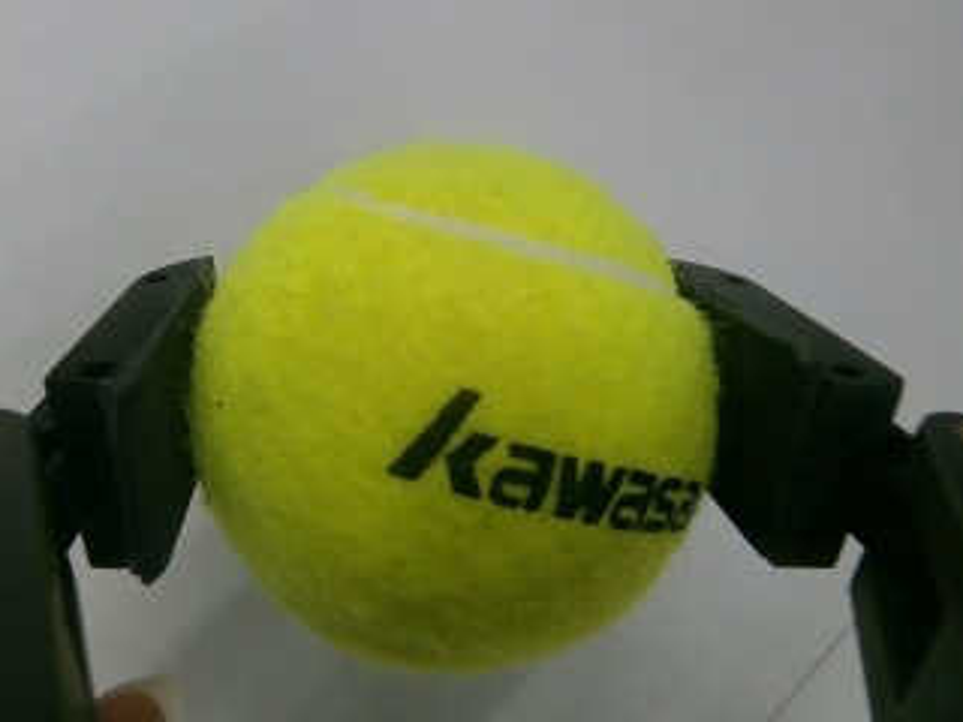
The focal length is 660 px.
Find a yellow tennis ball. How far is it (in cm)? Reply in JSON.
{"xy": [452, 398], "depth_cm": 6.9}
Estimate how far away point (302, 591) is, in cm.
8.1
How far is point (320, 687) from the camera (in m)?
0.126
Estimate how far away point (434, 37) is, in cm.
17.2
